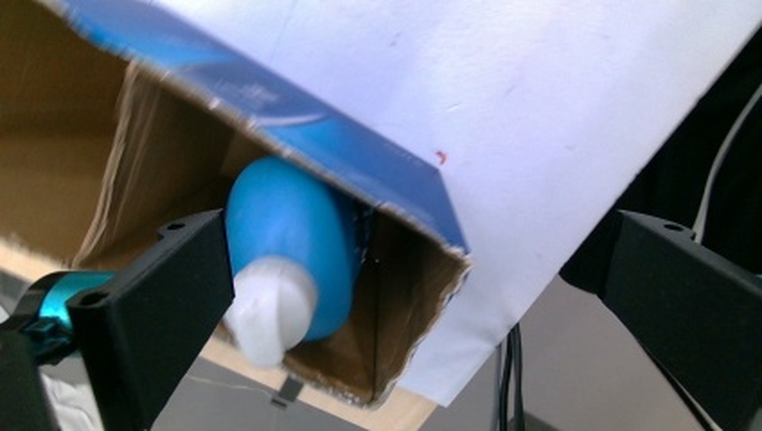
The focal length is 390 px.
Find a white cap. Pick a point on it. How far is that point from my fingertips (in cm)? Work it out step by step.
Where the fingertips would meet: pixel (416, 237), depth ≈ 11.2 cm
White cap: pixel (268, 316), depth ≈ 13.0 cm
Forward = object depth − fingertip depth = 13.0 − 11.2 = 1.8 cm
Right of the fingertips ≈ -4.8 cm
Down from the fingertips ≈ 2.8 cm
Distance = √(forward² + right² + down²) = √(1.8² + (-4.8)² + 2.8²) = 5.8 cm
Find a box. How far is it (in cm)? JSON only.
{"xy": [141, 112], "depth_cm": 15.2}
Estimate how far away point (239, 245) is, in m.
0.156
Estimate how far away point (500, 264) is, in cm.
34.0
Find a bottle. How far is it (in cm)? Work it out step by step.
Location: (295, 246)
Opposite edges: (292, 346), (295, 168)
Apparent span = √((295 − 292)² + (346 − 168)²) = 178 px
True span ≈ 7.1 cm
Depth = focal length × true span ÷ apparent span = 390 × 7.1 ÷ 178 = 15.6 cm
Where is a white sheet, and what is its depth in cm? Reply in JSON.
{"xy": [547, 88], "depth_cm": 29.1}
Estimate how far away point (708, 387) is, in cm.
7.0
